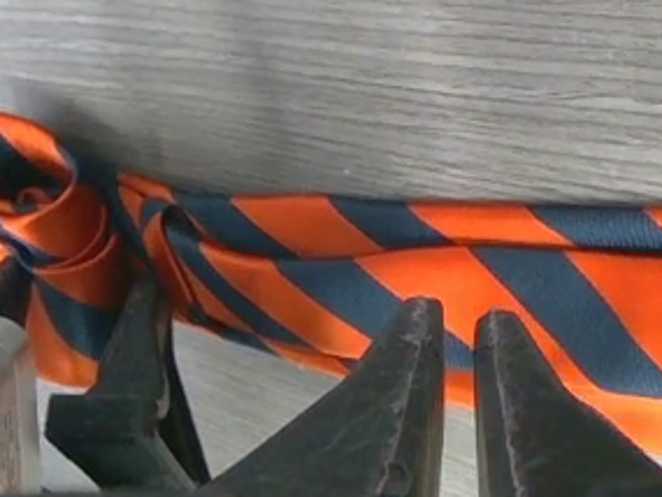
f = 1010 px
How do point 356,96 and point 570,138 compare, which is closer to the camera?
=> point 570,138
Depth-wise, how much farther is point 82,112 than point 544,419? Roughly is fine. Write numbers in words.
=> two hundred thirty millimetres
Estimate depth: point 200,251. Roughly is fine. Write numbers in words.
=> two hundred eighty-five millimetres
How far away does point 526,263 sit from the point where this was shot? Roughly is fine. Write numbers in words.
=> two hundred sixteen millimetres
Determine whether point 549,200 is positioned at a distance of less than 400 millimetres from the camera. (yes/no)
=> yes
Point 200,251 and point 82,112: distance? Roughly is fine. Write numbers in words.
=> seventy-two millimetres
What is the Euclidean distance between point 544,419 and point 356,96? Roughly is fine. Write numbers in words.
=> one hundred fifty-three millimetres
